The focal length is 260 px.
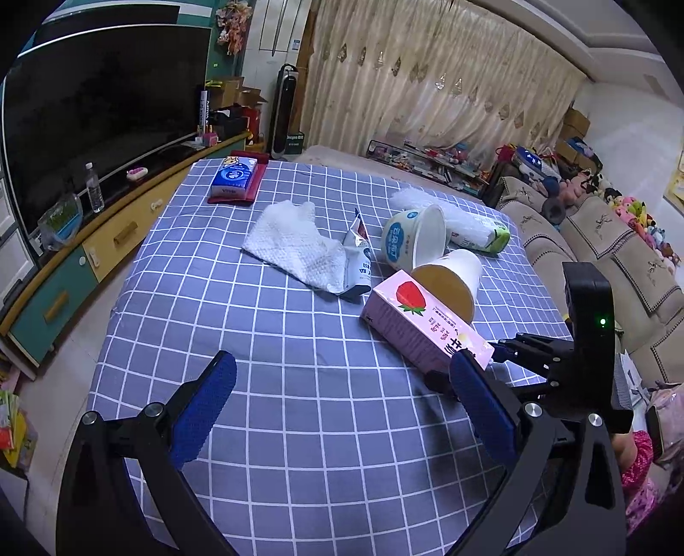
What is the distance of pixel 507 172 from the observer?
1918mm

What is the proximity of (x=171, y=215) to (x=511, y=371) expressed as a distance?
1.517 feet

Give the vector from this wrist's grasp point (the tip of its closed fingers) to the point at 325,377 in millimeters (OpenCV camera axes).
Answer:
(-11, 40, 66)

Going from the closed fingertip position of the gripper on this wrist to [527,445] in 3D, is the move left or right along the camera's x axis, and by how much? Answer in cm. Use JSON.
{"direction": "right", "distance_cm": 5.1}

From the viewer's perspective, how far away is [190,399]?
0.227 feet

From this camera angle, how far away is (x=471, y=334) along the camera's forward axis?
211 mm

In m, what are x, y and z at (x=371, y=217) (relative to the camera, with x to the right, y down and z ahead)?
(0.046, -0.096, 0.384)

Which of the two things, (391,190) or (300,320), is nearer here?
(300,320)

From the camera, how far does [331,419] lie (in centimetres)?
17.3

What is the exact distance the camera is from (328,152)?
7.358 feet

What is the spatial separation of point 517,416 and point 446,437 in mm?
147

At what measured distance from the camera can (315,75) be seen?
82.27 inches

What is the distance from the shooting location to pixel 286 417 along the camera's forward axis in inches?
6.59

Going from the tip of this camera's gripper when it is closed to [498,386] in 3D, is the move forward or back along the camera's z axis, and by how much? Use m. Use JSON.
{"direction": "back", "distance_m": 0.056}

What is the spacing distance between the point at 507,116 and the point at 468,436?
3072 millimetres

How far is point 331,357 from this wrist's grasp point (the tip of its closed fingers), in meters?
0.085

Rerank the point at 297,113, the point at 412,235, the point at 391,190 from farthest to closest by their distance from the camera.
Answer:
the point at 297,113 → the point at 391,190 → the point at 412,235

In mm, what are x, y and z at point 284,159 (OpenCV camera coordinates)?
(-514, -1127, 2204)

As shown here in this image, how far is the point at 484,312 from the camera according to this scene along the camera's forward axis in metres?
0.295

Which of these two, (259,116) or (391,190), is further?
(259,116)

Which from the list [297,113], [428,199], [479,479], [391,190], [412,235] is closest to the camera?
[479,479]

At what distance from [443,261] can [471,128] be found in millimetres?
2842

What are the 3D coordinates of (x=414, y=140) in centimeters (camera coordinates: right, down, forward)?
(78.9, -151.4, 245.8)

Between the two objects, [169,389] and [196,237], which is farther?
[196,237]

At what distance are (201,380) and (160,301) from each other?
0.559 feet

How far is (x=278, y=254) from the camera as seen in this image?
271mm

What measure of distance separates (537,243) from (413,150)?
1.565m
